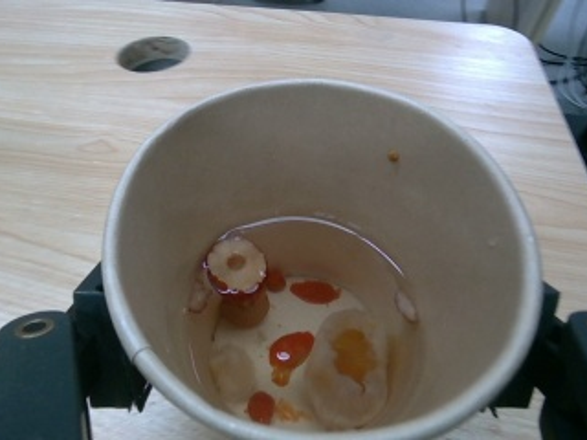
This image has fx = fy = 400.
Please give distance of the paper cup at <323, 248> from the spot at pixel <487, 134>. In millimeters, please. Approx. 133 mm
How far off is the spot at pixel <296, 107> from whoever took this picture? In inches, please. Approx. 4 in
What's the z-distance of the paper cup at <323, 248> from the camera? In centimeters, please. Approx. 14 cm
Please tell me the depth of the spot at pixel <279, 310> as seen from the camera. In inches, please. Approx. 5 in
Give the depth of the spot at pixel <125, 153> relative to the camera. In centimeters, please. Approx. 20 cm
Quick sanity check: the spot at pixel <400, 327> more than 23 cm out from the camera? No
